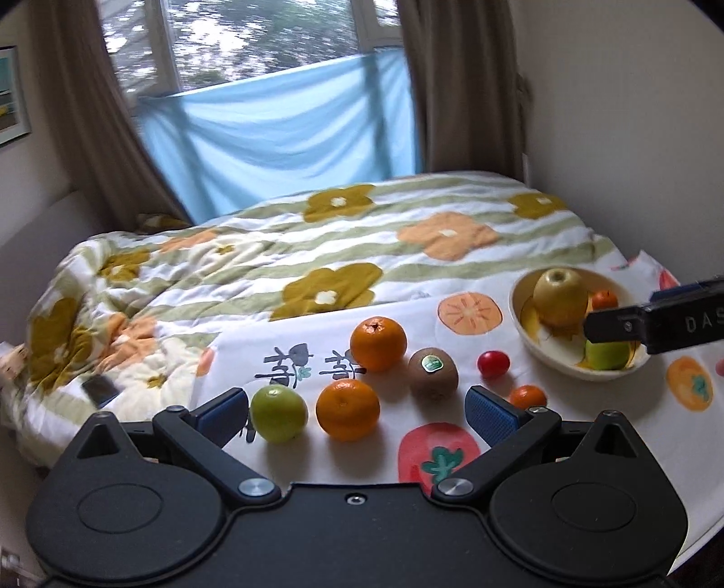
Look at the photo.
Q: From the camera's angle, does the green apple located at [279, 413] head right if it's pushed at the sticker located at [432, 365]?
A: yes
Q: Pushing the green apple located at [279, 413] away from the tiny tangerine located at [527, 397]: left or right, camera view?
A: left
